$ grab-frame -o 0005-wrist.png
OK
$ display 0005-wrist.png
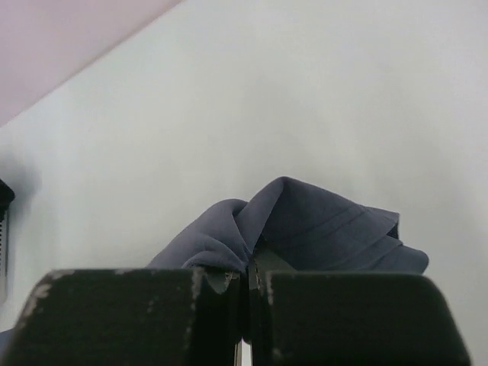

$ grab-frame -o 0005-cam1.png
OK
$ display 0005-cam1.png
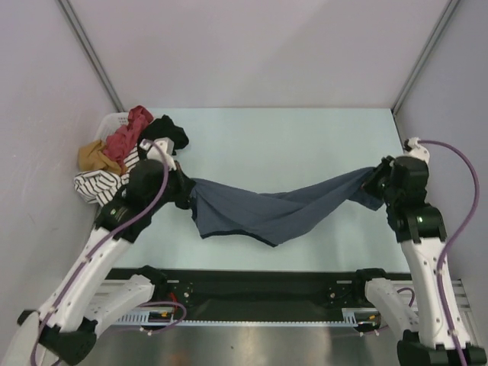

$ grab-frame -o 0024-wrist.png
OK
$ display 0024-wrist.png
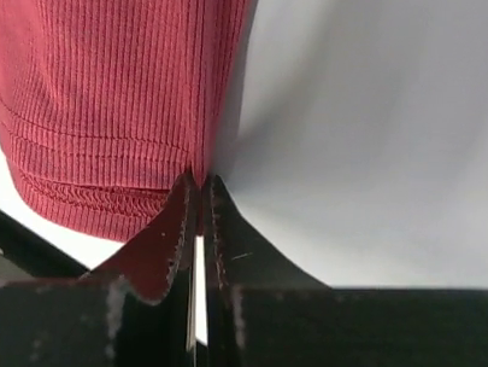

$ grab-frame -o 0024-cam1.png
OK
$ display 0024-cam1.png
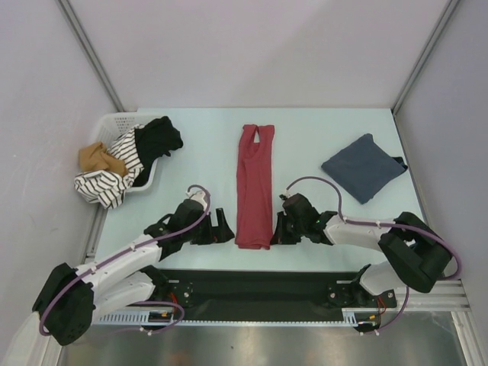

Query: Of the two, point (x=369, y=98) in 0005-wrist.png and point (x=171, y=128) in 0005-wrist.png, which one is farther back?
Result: point (x=171, y=128) in 0005-wrist.png
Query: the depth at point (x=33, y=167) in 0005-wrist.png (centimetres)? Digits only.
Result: 60.1
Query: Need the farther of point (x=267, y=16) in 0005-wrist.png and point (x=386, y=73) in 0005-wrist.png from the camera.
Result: point (x=267, y=16) in 0005-wrist.png
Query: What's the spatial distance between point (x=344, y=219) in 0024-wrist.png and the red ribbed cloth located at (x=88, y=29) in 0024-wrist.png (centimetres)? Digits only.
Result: 9.0
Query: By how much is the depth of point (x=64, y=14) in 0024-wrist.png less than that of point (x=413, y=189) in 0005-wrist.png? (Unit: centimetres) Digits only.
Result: 21.2
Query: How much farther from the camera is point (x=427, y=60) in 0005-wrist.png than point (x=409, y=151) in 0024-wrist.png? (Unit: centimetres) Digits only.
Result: 22.6
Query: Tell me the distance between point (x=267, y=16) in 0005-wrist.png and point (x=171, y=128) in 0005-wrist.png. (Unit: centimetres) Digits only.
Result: 21.9
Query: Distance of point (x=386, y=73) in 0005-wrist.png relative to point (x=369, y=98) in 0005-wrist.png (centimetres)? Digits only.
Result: 3.6
